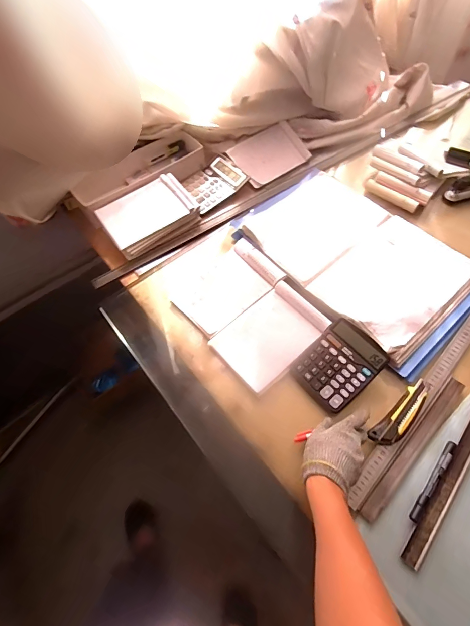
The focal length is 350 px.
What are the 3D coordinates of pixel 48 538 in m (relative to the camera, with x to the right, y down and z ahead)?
(-0.588, 0.710, 1.158)

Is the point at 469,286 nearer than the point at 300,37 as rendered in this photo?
Yes

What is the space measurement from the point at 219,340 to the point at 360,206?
0.474 m

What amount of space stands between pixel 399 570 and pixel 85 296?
1079mm

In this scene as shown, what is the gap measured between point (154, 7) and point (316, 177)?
605mm

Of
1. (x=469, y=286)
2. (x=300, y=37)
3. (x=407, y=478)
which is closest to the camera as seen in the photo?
(x=407, y=478)

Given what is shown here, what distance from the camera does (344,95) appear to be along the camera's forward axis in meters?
0.953

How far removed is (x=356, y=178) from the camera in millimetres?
864

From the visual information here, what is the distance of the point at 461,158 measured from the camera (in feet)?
2.916

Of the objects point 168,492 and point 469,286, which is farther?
point 168,492

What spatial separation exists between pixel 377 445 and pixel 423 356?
0.190 metres

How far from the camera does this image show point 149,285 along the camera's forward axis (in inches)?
29.85

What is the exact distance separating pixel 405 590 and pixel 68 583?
107.8 cm

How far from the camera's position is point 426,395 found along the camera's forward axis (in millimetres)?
607

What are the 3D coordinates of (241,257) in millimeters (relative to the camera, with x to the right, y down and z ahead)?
(14, -123, 763)

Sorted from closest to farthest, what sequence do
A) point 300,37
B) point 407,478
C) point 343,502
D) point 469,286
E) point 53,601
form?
1. point 343,502
2. point 407,478
3. point 469,286
4. point 300,37
5. point 53,601

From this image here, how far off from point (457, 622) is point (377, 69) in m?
1.206

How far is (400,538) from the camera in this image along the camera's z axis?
52.7cm

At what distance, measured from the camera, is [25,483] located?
1.177m

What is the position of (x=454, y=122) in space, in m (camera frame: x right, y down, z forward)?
(0.632, -0.551, 0.988)

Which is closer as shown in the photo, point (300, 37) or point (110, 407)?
point (300, 37)

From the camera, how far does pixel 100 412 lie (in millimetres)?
1211

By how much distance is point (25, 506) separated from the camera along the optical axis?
1163 millimetres
